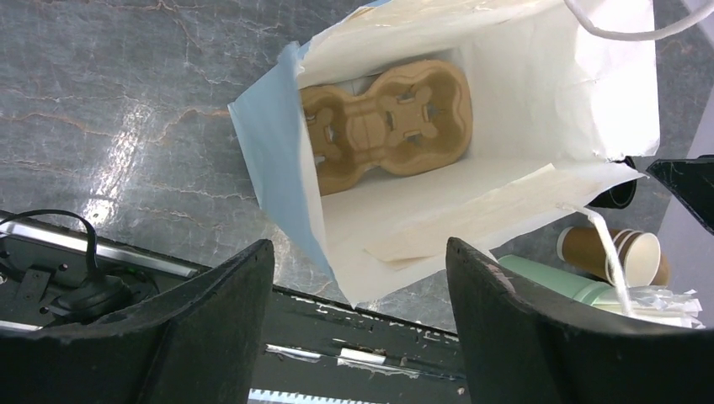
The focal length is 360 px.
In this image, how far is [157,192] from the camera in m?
0.348

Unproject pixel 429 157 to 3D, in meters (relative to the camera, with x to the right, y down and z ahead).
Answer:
(0.070, -0.048, 0.382)

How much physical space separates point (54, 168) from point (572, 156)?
16.78 inches

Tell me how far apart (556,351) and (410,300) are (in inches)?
17.55

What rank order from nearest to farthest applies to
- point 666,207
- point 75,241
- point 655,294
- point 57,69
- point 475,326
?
1. point 475,326
2. point 57,69
3. point 75,241
4. point 655,294
5. point 666,207

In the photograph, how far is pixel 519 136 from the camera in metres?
0.313

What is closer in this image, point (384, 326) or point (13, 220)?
point (13, 220)

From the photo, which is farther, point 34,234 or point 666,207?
point 666,207

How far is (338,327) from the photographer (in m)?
0.453

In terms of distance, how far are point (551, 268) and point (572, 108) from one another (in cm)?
30.9

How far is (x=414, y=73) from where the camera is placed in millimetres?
346

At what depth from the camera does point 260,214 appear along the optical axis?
1.286ft

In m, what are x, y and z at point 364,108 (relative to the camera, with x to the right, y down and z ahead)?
(0.002, -0.092, 0.351)

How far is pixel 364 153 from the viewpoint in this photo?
1.186 feet

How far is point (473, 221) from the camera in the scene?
21.4 centimetres

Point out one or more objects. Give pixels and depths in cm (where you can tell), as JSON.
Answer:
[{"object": "open blue bag", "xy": [278, 168]}, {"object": "pulp carrier", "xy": [383, 126], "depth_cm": 35.9}]

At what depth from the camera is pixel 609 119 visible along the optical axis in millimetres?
246

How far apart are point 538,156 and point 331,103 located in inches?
7.54
